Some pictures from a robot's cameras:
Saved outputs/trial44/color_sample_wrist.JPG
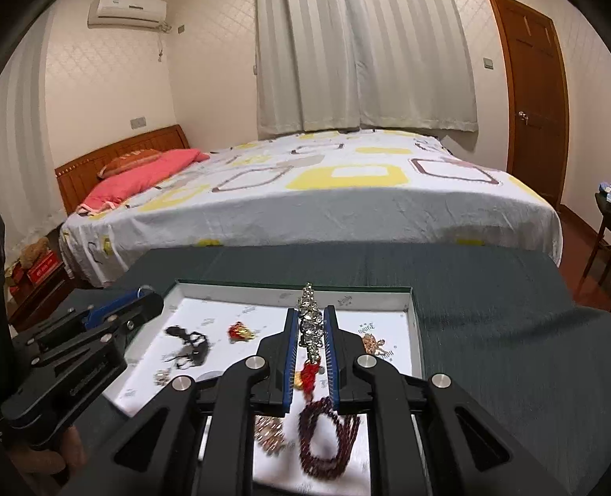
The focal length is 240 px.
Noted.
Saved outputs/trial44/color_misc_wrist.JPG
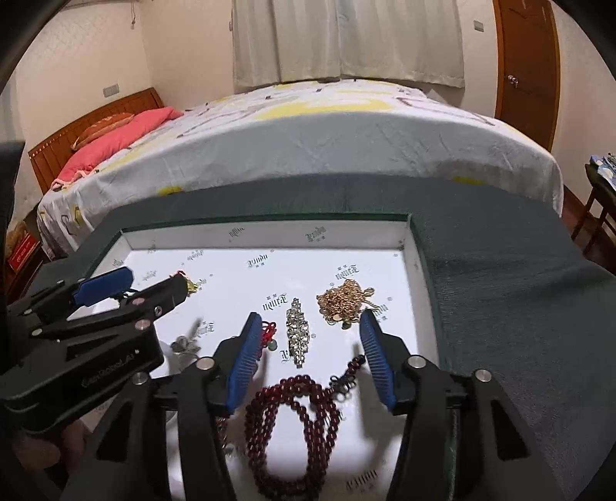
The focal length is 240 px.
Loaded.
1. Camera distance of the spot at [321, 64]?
Looks like 1191 millimetres.
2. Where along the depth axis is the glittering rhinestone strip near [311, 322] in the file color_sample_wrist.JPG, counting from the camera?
That's 123 millimetres.
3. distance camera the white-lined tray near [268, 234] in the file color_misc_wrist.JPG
It's 204 millimetres away.
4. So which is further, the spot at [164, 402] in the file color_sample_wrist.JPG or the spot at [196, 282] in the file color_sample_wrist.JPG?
I think the spot at [196, 282] in the file color_sample_wrist.JPG.
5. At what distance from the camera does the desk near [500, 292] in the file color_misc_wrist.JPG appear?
146 millimetres, roughly.
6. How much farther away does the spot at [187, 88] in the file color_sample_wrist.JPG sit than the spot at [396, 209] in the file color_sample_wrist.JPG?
The spot at [187, 88] in the file color_sample_wrist.JPG sits 1276 millimetres further back.
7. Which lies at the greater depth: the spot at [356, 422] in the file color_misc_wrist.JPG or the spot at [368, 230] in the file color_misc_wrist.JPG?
I'd go with the spot at [368, 230] in the file color_misc_wrist.JPG.
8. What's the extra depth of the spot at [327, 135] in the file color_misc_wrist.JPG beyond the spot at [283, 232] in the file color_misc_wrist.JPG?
My estimate is 134 millimetres.
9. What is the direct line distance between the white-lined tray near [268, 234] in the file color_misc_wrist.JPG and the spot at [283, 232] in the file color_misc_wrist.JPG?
About 14 millimetres.
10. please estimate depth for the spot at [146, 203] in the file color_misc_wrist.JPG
407 millimetres from the camera.
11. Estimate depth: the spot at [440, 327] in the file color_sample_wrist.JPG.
233 millimetres from the camera.
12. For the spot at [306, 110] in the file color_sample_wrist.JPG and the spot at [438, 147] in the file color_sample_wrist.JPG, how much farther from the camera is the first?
510 millimetres farther.
